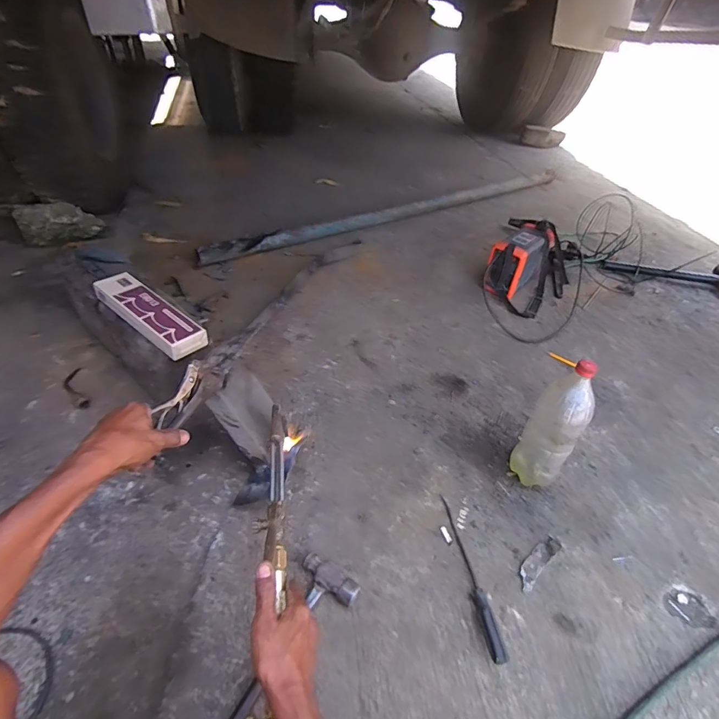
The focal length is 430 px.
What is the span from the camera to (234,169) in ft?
6.015

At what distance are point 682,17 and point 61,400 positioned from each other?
2770 millimetres

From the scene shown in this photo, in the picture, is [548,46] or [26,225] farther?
[548,46]

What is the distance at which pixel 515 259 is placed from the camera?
1265 mm

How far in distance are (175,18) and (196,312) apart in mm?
1196

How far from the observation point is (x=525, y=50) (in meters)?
2.074

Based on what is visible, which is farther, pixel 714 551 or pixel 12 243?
pixel 12 243

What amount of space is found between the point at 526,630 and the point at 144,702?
59.7 centimetres

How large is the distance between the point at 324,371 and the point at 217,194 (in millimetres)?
1137

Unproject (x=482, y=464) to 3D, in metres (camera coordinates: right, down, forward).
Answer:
(0.260, 0.221, 0.907)

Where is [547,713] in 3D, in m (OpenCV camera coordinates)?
(0.285, 0.538, 0.650)

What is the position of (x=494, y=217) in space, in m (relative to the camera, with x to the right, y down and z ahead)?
(0.541, -0.570, 1.721)

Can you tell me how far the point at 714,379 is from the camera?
1.100 meters

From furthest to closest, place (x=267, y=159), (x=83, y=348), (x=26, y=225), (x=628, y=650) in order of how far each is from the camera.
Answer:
(x=267, y=159), (x=26, y=225), (x=83, y=348), (x=628, y=650)

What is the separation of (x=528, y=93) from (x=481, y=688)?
2.575 meters

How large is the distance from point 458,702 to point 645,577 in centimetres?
40.6

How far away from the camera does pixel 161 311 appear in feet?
2.910

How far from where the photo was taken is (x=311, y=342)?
1.144m

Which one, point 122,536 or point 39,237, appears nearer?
point 122,536

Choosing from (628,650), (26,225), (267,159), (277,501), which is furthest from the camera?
(267,159)

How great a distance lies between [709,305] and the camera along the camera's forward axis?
1.378 meters

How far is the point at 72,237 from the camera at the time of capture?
4.382 ft

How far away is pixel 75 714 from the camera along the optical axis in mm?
596
